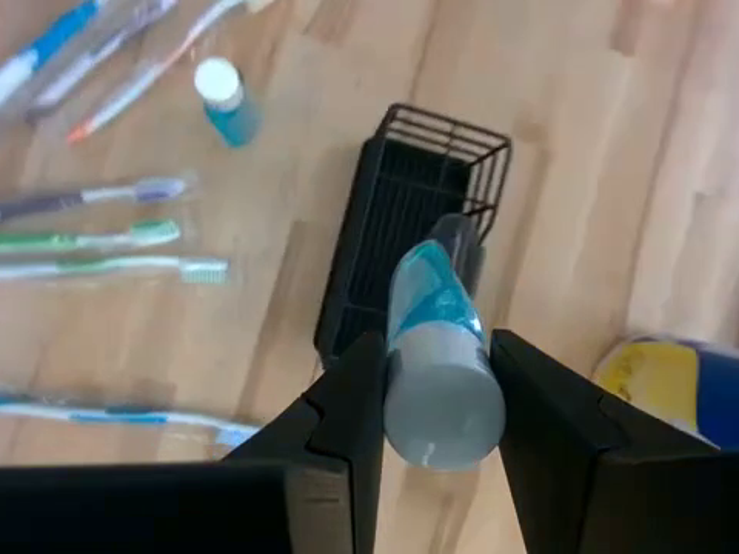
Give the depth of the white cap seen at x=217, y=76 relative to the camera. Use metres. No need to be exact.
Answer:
0.26m
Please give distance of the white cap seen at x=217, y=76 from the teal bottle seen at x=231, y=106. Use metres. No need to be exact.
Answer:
0.02m
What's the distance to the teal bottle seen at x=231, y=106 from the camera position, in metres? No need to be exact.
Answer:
0.28m
